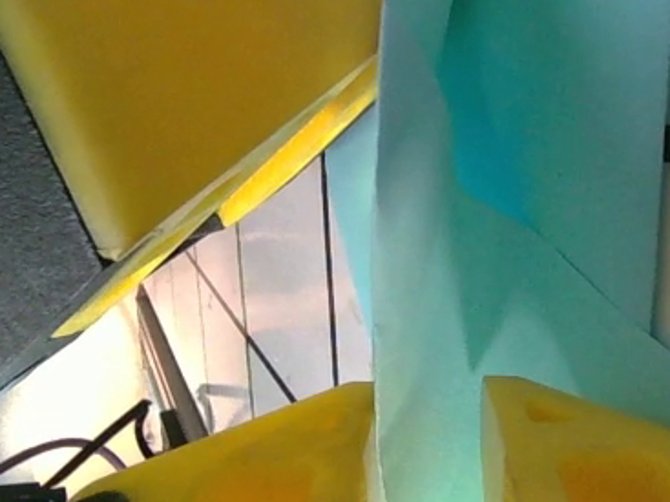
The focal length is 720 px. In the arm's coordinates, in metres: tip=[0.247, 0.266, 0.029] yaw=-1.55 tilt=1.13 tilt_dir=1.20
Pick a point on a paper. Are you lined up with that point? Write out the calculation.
Paper: at (508, 223)
Spot straight below the gripper: (553, 384)
Offset right in the picture ~ -0.004 m
Offset up in the picture ~ 0.023 m
Picture right, in the arm's axes = (cos(yaw), sin(yaw)) = (cos(-1.55), sin(-1.55)) = (0.021, -1.000)
Picture up, in the arm's axes = (-sin(yaw), cos(yaw)) = (1.000, 0.021)
Move = offset right * picture right + offset up * picture up = -0.004 * (0.021, -1.000) + 0.023 * (1.000, 0.021) = (0.023, 0.004) m
New position = tip + move = (0.247, 0.266) + (0.023, 0.004) = (0.270, 0.270) m
Length of the move = sqrt(0.023**2 + 0.004**2) = 0.023 m
Lined up (within 0.02 m)? 0.023 >= 0.02, so no
